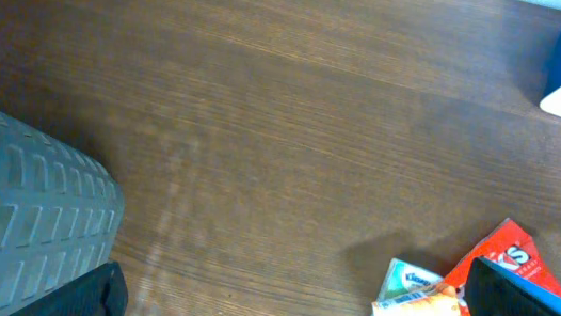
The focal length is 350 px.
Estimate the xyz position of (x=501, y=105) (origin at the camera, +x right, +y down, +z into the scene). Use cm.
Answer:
(26.2, -6.2, 39.3)

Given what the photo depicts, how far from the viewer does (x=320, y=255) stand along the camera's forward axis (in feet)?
1.223

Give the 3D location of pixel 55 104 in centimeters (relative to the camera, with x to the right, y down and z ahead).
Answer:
(-26.6, -6.4, 42.2)

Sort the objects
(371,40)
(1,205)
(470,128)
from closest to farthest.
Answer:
(1,205)
(470,128)
(371,40)

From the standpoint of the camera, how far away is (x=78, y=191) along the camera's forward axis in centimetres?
28.0

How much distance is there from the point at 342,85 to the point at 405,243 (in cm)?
19.3

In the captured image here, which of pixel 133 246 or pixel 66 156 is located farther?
pixel 133 246

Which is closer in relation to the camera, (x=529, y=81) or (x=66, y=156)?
(x=66, y=156)

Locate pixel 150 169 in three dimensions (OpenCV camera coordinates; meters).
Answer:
(-0.146, 0.013, 0.401)

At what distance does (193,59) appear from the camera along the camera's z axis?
42.5cm

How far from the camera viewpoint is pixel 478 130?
0.389m

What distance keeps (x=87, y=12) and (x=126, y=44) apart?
2.74 inches

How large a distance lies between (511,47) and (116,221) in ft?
1.640

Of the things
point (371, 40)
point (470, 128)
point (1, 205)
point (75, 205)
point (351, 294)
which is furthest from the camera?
point (371, 40)

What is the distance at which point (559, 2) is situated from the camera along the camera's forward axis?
400mm

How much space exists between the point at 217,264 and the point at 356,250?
152 mm

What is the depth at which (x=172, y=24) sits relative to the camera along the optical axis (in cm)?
43.5

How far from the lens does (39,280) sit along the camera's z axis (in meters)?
0.252

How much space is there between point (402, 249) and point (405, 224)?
0.088 ft

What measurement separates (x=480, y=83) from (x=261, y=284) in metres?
0.343

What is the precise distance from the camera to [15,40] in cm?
44.1

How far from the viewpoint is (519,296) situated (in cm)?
7.0

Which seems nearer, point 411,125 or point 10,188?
point 10,188
